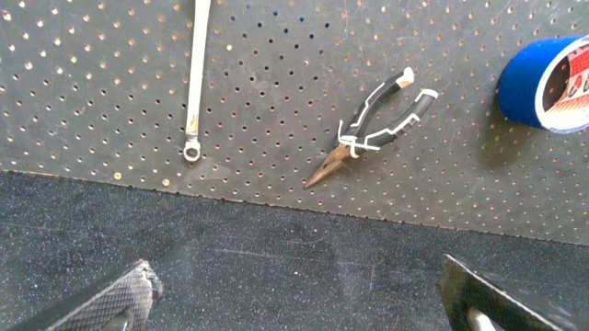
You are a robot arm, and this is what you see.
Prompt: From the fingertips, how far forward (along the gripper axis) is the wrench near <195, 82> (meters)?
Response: 0.222 meters

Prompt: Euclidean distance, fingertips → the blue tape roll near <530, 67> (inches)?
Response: 13.2 inches

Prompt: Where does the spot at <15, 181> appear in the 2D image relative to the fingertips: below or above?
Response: Above

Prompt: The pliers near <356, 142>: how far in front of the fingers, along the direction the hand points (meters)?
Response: 0.230 meters

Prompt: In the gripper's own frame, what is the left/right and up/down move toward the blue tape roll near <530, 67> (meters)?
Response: Right by 0.223 meters, then up by 0.031 meters

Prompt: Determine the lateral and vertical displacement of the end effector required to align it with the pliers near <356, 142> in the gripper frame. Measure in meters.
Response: Right by 0.058 meters, then down by 0.046 meters

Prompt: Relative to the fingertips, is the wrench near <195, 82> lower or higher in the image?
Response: Higher

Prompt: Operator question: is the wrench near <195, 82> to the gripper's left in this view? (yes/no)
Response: Yes

